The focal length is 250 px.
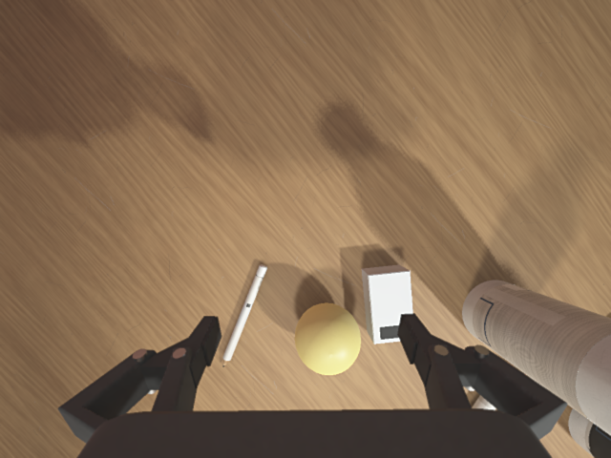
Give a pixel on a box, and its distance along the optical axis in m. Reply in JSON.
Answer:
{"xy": [386, 301], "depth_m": 0.221}

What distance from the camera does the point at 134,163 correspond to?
23.3 cm

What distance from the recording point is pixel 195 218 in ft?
0.779

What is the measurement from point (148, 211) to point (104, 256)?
0.060 meters

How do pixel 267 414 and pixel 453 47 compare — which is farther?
pixel 453 47

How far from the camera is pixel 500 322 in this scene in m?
0.203

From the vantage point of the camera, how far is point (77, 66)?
0.226 meters

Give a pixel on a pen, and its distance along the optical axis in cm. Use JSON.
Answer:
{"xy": [244, 313], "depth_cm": 23.7}

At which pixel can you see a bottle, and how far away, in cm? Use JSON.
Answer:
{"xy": [547, 343], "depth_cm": 16.5}

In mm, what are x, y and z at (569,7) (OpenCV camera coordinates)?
(241, -202, 230)

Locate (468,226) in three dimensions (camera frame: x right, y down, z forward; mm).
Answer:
(157, -2, 243)

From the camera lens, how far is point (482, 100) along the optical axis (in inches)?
9.24

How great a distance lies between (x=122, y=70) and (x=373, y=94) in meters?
0.228

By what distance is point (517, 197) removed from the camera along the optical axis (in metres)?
0.242

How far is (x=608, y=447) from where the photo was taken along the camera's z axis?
22.6 centimetres

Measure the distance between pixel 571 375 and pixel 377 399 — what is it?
15.9 cm

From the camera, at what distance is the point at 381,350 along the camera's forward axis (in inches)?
9.85

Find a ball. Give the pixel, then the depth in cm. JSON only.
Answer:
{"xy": [327, 339], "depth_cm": 19.2}

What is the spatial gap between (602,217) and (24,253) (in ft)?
1.816

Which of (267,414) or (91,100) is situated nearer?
(267,414)

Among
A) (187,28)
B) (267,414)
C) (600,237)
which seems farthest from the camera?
(600,237)
